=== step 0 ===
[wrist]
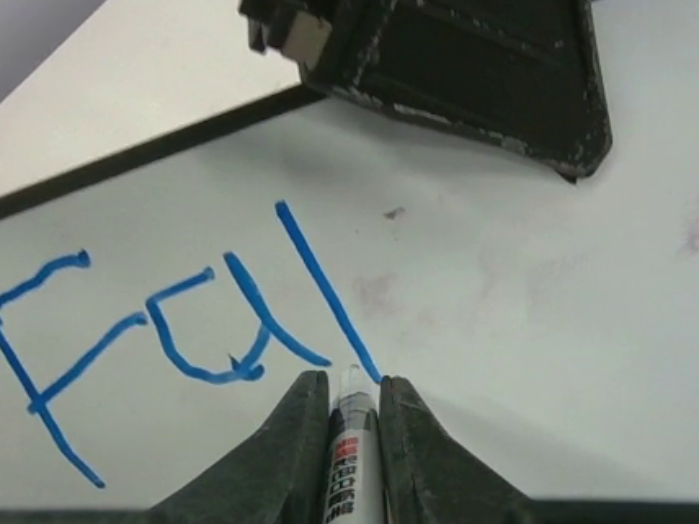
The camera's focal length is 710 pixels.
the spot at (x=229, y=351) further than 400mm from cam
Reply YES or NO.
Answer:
NO
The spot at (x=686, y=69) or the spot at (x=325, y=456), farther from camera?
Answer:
the spot at (x=686, y=69)
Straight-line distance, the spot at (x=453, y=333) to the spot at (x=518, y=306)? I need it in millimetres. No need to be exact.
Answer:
~21mm
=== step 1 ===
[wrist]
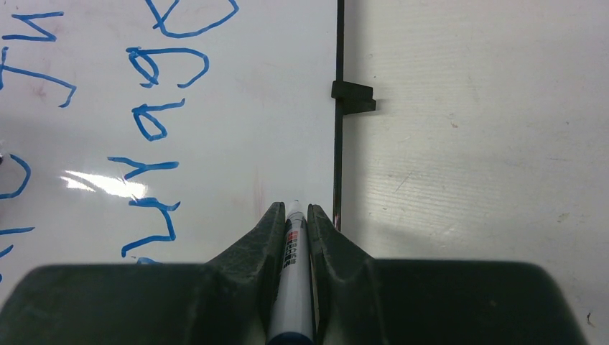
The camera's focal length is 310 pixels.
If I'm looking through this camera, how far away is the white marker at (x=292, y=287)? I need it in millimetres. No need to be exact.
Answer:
~83mm
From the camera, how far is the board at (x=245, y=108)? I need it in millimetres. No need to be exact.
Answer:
~232mm
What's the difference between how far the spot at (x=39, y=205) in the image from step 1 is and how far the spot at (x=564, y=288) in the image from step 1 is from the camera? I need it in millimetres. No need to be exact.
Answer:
~30mm
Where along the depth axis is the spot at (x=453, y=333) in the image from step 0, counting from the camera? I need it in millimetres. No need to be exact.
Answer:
~207mm
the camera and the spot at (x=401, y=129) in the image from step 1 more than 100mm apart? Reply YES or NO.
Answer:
YES
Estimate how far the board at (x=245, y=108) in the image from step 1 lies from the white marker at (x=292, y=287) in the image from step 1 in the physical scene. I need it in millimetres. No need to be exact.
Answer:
~173mm
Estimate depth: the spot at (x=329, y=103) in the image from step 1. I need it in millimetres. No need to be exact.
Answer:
~239mm
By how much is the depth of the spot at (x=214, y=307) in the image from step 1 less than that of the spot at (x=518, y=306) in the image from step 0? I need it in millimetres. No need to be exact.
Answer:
168mm
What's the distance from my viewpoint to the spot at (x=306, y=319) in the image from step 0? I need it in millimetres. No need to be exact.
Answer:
~201mm
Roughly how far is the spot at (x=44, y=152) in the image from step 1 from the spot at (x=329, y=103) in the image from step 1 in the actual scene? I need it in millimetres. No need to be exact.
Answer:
~208mm
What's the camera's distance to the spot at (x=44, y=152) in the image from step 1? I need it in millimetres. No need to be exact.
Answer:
~219mm
